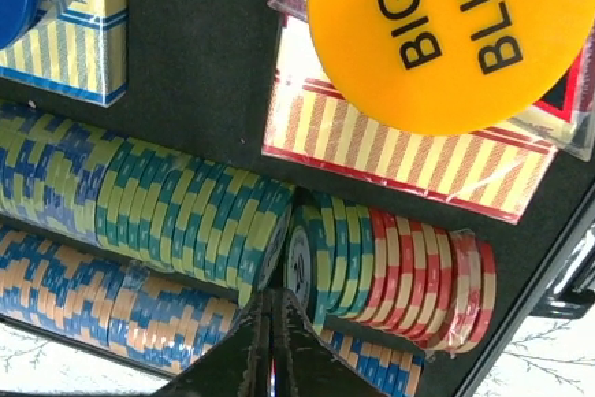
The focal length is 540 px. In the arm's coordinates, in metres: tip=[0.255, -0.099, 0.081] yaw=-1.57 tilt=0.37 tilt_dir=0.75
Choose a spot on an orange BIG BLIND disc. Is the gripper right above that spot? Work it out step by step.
Orange BIG BLIND disc: at (452, 13)
Spot straight below the gripper: (281, 280)
Gap right in the image ≈ 0.035 m
Gap up in the image ≈ 0.080 m
Image right, in the arm's axes = (cos(yaw), sin(yaw)) = (cos(-1.57), sin(-1.57)) = (0.001, -1.000)
Image up, in the arm's axes = (-sin(yaw), cos(yaw)) = (1.000, 0.001)
Move = gap right × image right + gap up × image up = 0.035 × (0.001, -1.000) + 0.080 × (1.000, 0.001) = (0.080, -0.035) m
Target = tip + move = (0.255, -0.099) + (0.080, -0.035) = (0.335, -0.134) m
Length of the move = √(0.080² + (-0.035)²) = 0.087 m
Lined up (within 0.02 m)? 0.087 ≥ 0.02, so no
